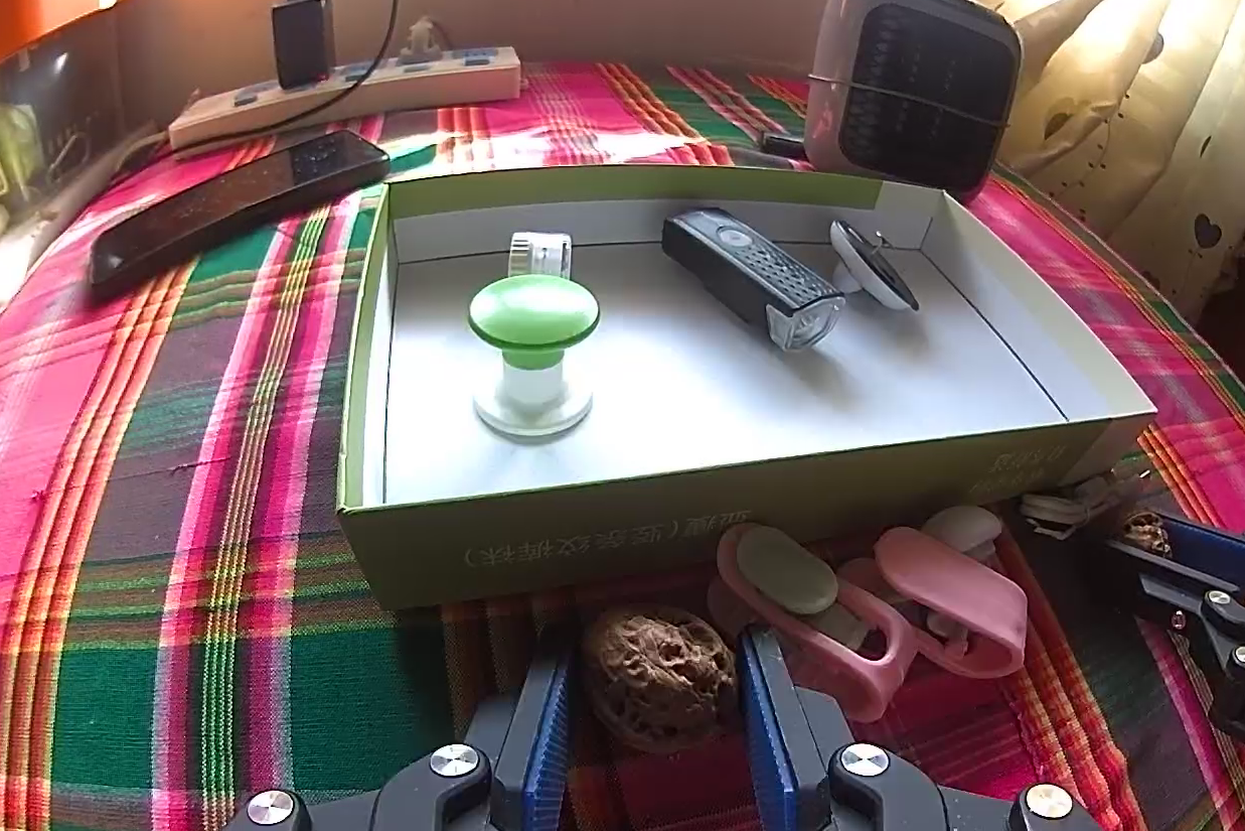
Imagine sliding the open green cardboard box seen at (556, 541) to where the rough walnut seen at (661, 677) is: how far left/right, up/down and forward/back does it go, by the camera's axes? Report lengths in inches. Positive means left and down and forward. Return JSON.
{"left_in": -0.8, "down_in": 0.8, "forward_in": -0.8}
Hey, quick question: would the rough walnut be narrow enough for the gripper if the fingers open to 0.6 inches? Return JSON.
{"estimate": false}
